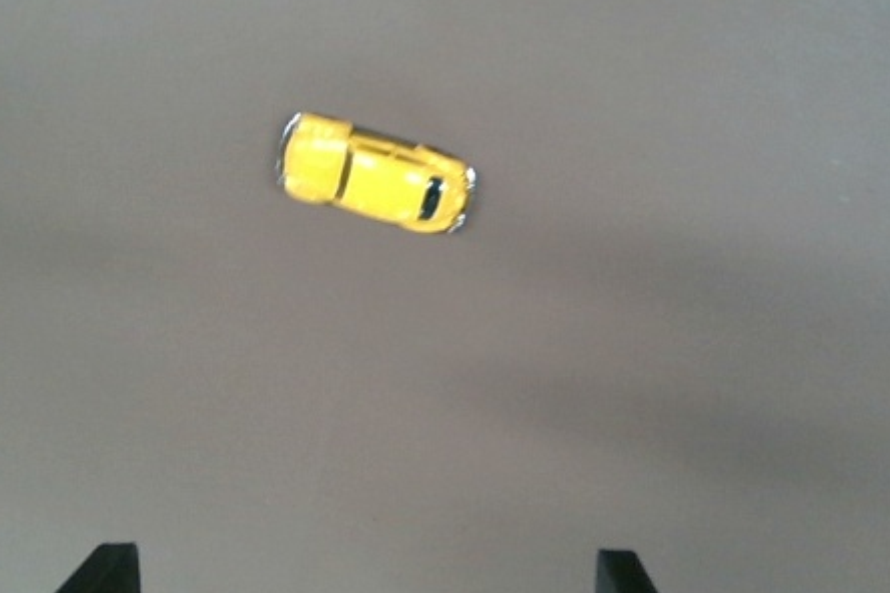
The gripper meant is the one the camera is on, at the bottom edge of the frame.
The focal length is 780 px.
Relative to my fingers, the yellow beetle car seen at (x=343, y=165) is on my left.
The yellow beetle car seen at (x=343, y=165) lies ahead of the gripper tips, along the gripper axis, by 27.0 cm.
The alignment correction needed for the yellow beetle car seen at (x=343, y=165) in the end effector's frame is 3.1 cm left and 9.3 cm up.
